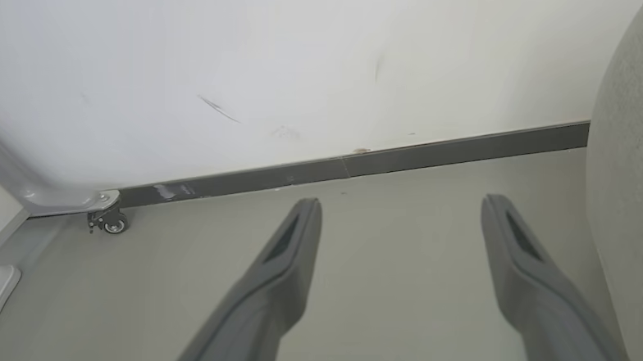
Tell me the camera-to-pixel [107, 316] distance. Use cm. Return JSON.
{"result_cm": 65.8}
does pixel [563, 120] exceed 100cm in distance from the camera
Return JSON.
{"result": false}
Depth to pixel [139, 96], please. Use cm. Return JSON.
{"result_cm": 66.5}
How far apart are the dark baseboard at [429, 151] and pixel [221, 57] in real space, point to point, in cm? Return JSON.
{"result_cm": 33.0}
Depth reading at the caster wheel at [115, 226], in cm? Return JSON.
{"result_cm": 80.3}
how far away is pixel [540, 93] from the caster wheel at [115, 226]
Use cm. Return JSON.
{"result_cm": 76.0}
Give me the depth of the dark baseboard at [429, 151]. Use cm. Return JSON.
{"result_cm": 62.0}
